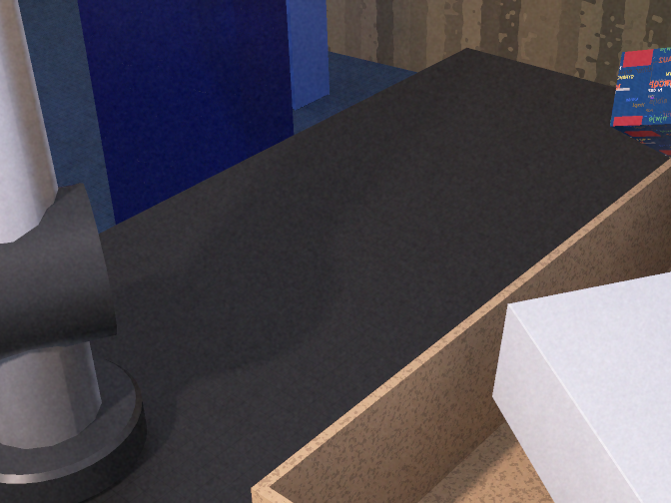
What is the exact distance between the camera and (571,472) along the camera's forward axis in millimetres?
550

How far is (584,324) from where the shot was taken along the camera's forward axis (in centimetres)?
58.0

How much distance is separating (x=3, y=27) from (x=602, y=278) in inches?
18.77

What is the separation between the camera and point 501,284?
0.91 m

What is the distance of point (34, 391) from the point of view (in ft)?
2.20

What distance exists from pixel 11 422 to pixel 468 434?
0.31 m

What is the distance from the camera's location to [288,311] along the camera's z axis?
880 mm

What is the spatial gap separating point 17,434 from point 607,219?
17.78 inches

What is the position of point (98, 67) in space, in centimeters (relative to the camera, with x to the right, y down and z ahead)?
(-57.8, -44.9, 248.6)

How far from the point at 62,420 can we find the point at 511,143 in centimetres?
63.4

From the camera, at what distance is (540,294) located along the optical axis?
721 millimetres

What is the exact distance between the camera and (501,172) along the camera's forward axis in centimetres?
108.3

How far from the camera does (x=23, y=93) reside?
2.030ft

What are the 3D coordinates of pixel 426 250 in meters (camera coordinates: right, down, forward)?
(0.086, -0.001, 0.957)

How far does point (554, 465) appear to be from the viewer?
0.57m

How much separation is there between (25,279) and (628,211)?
45.4cm

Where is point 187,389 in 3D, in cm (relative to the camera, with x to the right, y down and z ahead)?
(-11.6, 10.8, 79.7)
